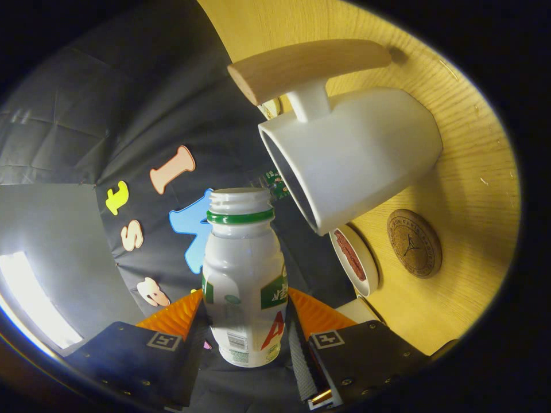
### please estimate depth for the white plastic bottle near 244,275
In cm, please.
Roughly 9.0 centimeters

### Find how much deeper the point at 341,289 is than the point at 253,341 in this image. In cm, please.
Roughly 57.9 centimeters

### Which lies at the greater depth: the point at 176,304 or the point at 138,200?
The point at 138,200

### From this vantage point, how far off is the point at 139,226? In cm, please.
Roughly 79.4 centimeters

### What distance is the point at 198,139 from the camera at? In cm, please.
Roughly 78.2 centimeters

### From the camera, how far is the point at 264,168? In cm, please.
Roughly 74.8 centimeters

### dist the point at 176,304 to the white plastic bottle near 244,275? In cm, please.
Roughly 5.6 centimeters

